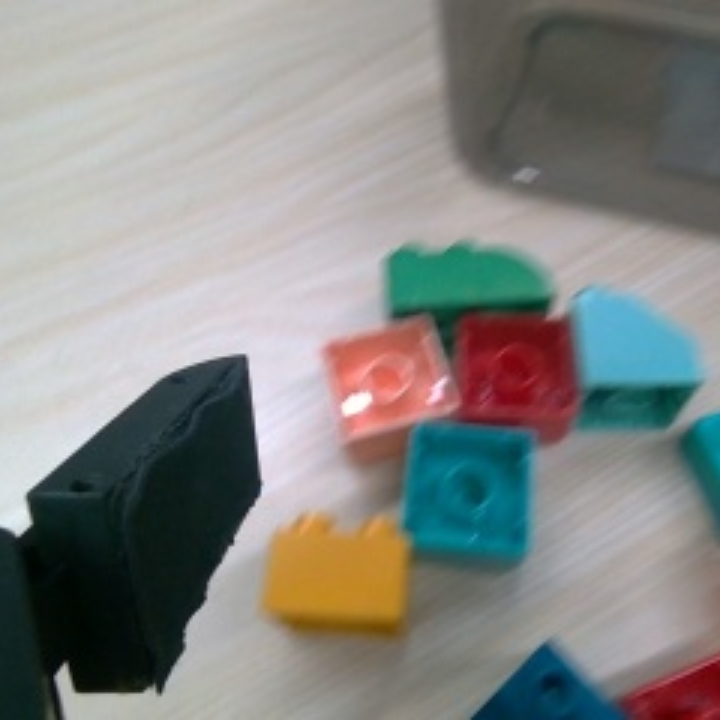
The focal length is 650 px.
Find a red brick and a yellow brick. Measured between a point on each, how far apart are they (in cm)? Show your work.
Red brick: pixel (517, 373), depth ≈ 18.6 cm
Yellow brick: pixel (340, 571), depth ≈ 15.0 cm
Gap across the image ≈ 6.3 cm
Depth gap = 18.6 − 15.0 = 3.6 cm
Straight-line distance = √(gap across the image² + depth gap²) = √(6.3² + 3.6²) = 7.3 cm
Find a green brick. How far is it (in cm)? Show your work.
Position in the image: (466, 283)
Edges: (385, 300), (553, 291)
Span in the image = √((553 − 385)² + (300 − 291)²) = 168 px
Real span ≈ 4.7 cm
Depth = focal length × real span ÷ span in the image = 650 × 4.7 ÷ 168 = 18.2 cm
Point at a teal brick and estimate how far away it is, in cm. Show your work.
Position in the image: (469, 490)
Edges: (465, 562), (469, 427)
Span in the image = √((469 − 465)² + (562 − 427)²) = 135 px
Real span ≈ 3.4 cm
Depth = focal length × real span ÷ span in the image = 650 × 3.4 ÷ 135 = 16.4 cm
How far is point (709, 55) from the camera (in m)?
0.28
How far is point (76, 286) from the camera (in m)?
0.22
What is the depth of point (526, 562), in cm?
17.7
